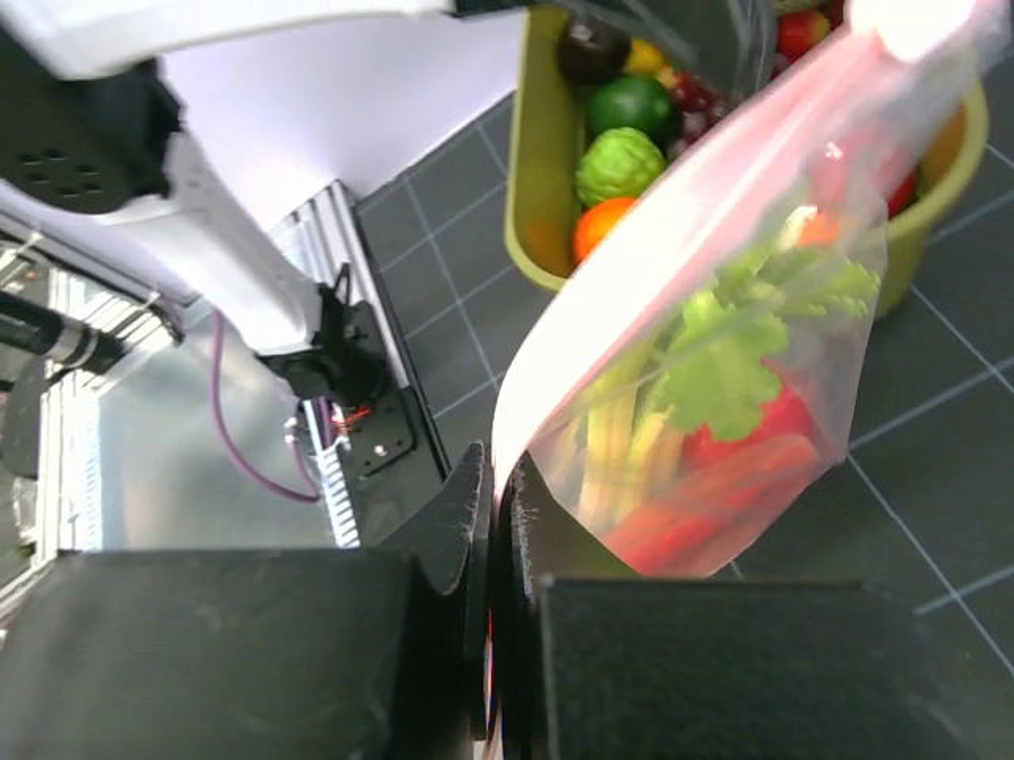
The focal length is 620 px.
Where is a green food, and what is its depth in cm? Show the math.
Location: (621, 165)
Opposite edges: (583, 202), (646, 138)
Size in pixels = √((646 - 583)² + (202 - 138)²) = 90 px
True size ≈ 7.1 cm
Depth = focal length · true size / size in pixels = 620 · 7.1 / 90 = 48.9 cm
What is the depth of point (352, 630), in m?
0.04
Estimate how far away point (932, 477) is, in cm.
40.8
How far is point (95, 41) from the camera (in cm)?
25.9
